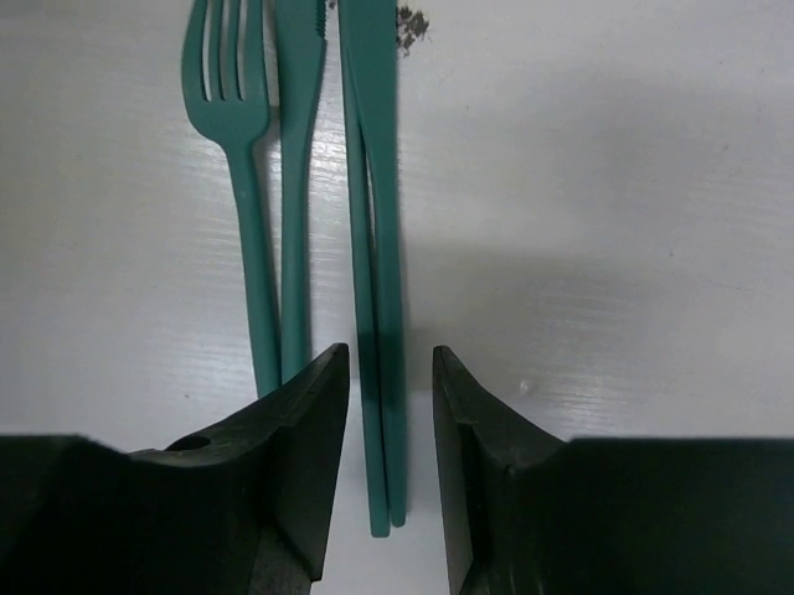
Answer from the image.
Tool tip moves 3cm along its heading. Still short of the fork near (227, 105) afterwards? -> Yes.
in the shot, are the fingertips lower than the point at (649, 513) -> No.
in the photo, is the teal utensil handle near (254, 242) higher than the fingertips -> Yes.
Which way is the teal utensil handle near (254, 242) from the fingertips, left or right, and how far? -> 4.1cm left, roughly.
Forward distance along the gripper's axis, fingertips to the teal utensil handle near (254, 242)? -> Looks like 2.6cm.
